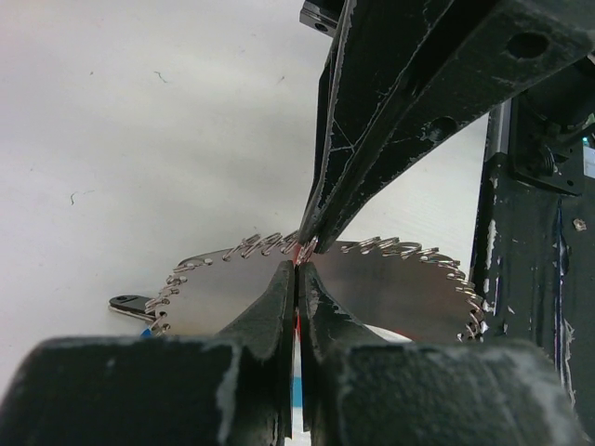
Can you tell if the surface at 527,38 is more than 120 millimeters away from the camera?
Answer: No
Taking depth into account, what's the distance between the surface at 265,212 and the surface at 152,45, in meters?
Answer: Roughly 0.203 meters.
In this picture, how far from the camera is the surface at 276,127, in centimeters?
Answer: 32.1 centimeters.
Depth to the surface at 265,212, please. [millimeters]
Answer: I'd say 285 millimeters.
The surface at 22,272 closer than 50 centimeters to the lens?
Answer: Yes
